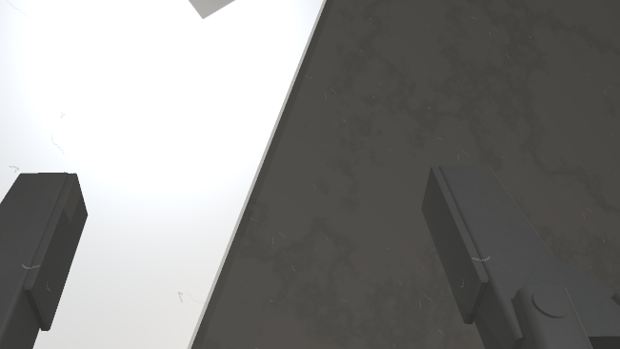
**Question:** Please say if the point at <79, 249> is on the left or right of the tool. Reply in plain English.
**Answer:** To grasp the point at <79, 249>, the jaws have to slide left.

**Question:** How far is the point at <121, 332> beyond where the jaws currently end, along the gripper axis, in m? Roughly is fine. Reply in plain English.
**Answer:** Moving straight along its axis, the tool tip reaches the level of the point at <121, 332> after 0.07 m.

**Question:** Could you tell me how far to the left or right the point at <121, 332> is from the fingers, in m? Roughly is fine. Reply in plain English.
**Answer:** To line the gripper up with the point at <121, 332>, it needs to move 0.06 m left.

